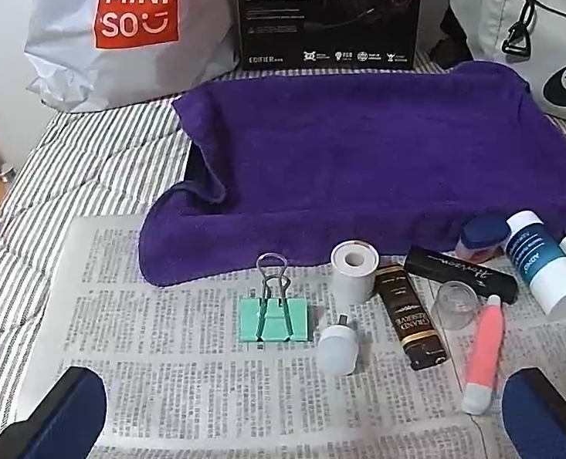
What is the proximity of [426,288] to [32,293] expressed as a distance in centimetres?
28.6

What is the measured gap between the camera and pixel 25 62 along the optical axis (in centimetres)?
62.0

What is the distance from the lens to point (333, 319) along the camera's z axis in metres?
0.30

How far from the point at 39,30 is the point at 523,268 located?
0.51 metres

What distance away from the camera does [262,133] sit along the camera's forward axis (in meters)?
0.44

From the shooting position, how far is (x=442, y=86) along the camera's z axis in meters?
0.45

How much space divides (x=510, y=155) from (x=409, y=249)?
0.17 metres

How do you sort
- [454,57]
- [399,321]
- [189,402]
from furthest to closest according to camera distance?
[454,57] → [399,321] → [189,402]

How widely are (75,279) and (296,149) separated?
0.719 feet

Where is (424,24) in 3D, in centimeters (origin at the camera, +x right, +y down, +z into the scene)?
(19.2, -28.4, 59.0)

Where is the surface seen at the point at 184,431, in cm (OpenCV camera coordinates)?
(-5.6, 11.1, 24.2)

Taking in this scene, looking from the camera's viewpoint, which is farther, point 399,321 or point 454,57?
point 454,57

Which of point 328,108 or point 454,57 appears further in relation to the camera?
point 454,57

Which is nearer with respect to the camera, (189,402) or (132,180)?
(189,402)

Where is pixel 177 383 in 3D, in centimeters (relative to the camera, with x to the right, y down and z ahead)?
(-6.3, 9.0, 26.5)

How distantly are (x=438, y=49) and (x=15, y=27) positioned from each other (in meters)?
0.60

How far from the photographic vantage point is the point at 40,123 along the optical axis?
0.69 meters

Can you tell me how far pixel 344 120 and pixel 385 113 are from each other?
1.73 inches

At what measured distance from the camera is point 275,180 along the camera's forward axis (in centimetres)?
38.8

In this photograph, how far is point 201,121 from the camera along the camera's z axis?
403 millimetres

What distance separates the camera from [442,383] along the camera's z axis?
25.5 cm

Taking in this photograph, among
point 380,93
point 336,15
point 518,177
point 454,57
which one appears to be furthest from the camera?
point 454,57

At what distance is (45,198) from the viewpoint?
0.40 metres
